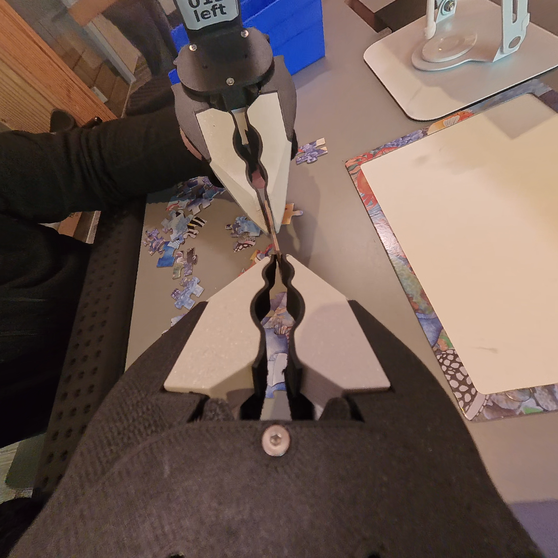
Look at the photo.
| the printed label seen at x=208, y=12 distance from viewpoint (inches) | 6 |
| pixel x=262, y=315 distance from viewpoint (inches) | 4 |
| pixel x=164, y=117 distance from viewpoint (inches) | 13 |
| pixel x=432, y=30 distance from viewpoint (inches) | 11 |
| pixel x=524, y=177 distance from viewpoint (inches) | 9 |
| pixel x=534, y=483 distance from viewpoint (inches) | 6 |
